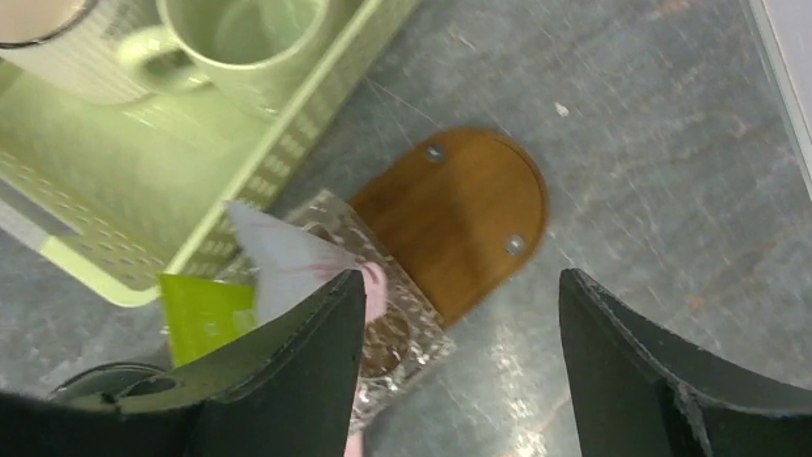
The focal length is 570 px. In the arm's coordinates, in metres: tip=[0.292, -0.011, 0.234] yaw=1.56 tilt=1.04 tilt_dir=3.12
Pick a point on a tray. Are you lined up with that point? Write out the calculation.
Tray: pixel (105, 181)
Going straight down, the gripper lands at: (457, 293)
Gap right in the image ≈ -0.232 m
Gap up in the image ≈ 0.073 m
Image right, in the arm's axes = (cos(yaw), sin(yaw)) = (cos(1.56), sin(1.56)) = (0.011, 1.000)
Image up, in the arm's axes = (-sin(yaw), cos(yaw)) = (-1.000, 0.011)
Move = gap right × image right + gap up × image up = -0.232 × (0.011, 1.000) + 0.073 × (-1.000, 0.011) = (-0.076, -0.231) m
Target = tip + move = (0.292, -0.011) + (-0.076, -0.231) = (0.216, -0.242) m
Length of the move = √((-0.076)² + (-0.231)²) = 0.243 m
Lined up (within 0.02 m)? 0.243 ≥ 0.02, so no
